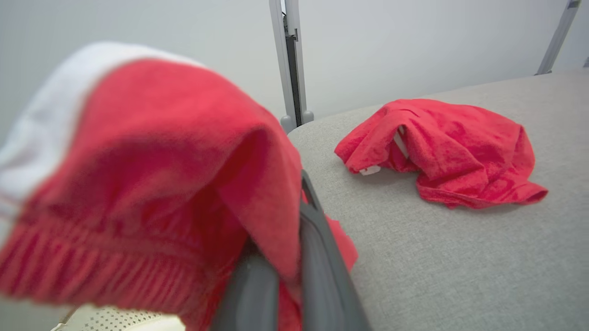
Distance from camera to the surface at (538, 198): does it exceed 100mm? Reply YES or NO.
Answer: YES
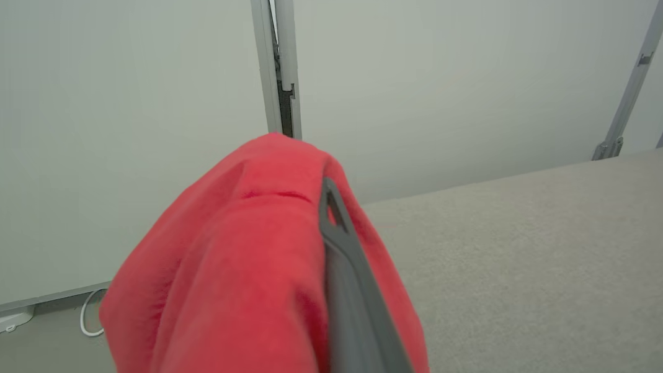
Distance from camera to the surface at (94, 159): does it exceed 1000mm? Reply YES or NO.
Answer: NO
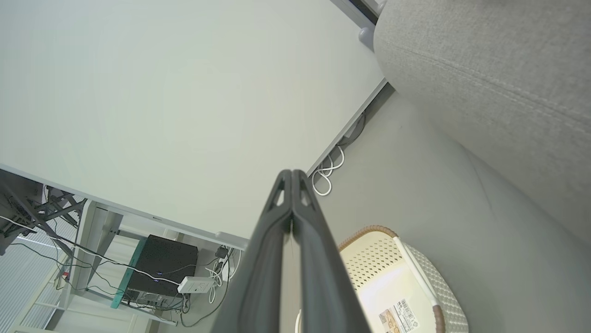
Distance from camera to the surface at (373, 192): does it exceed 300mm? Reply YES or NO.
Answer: YES
